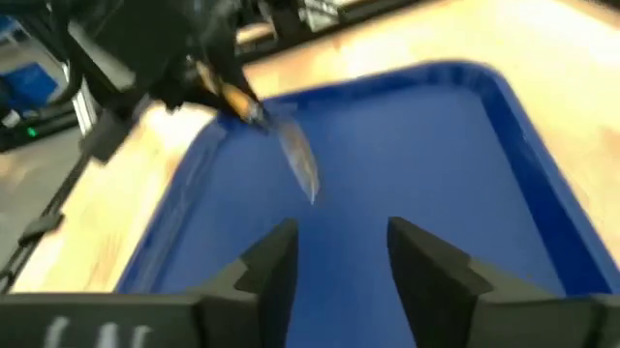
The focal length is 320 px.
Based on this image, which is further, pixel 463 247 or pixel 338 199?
pixel 338 199

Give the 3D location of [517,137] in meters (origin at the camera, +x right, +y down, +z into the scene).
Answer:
(0.163, -0.030, 0.245)

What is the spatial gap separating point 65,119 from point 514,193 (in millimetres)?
741

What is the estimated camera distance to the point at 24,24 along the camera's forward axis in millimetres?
464

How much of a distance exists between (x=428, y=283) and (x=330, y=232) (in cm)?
18.7

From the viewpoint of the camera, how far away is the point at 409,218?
0.246m

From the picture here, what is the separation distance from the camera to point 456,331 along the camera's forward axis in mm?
64

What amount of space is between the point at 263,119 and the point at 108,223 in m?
0.250

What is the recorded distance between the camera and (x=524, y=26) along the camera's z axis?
376 mm

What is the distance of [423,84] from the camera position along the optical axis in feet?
1.157

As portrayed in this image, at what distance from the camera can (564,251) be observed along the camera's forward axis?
18.4 centimetres

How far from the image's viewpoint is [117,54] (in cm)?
16.9

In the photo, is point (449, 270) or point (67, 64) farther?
point (67, 64)

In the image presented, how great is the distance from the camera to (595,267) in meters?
0.162

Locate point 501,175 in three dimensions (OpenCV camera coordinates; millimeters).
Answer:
(151, -1, 247)

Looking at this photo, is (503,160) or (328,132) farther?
(328,132)

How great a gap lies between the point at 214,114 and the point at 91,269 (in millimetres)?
251

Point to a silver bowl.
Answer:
(298, 164)
